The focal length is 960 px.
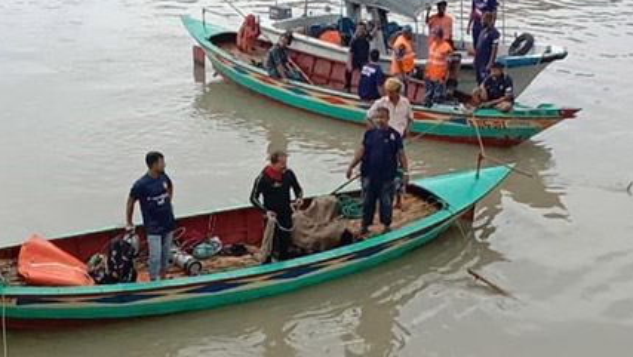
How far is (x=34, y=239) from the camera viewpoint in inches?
393

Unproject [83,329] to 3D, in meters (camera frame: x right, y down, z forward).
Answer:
(-2.46, 1.60, 9.98)

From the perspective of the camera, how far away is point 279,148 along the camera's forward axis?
16.2 metres

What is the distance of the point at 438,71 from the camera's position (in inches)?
625

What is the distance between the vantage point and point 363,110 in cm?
1623

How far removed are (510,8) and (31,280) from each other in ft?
61.9

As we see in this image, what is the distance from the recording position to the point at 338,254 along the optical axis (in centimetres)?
1087

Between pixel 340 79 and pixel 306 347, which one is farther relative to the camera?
pixel 340 79

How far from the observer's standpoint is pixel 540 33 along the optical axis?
914 inches

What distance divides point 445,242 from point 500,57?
5433mm

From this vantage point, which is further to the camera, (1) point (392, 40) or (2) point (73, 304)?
(1) point (392, 40)

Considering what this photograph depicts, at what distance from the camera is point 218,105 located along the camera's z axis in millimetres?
18330

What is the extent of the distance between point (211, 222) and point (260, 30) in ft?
27.6

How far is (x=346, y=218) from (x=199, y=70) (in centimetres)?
885

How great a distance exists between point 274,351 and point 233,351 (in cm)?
43

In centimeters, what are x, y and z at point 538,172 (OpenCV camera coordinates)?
(340, -9, 1515)

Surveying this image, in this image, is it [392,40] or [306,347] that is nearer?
[306,347]

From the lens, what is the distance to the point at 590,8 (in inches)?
1017

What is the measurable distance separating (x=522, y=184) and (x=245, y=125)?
5.23 meters

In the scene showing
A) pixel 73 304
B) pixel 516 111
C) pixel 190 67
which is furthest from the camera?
pixel 190 67

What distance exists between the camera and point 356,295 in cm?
1114

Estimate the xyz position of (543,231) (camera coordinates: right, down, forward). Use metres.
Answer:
(3.00, 0.71, 13.08)

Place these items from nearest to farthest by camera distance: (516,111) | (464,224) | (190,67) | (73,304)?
(73,304), (464,224), (516,111), (190,67)
